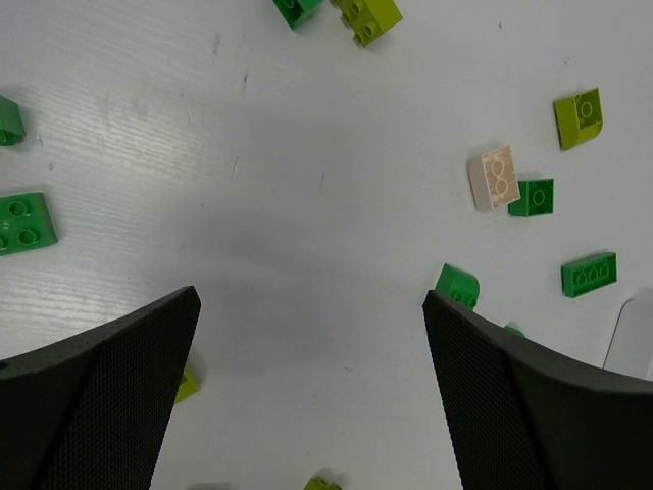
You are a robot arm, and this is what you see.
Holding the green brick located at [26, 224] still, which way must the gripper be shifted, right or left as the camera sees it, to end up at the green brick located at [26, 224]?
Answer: left
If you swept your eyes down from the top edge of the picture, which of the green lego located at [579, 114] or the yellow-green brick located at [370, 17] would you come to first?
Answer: the yellow-green brick
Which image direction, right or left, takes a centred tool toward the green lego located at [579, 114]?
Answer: right
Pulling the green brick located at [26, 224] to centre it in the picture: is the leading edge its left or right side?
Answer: right
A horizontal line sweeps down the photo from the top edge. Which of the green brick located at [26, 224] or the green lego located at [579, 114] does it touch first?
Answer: the green lego
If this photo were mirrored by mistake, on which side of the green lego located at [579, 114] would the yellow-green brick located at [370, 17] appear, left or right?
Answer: right
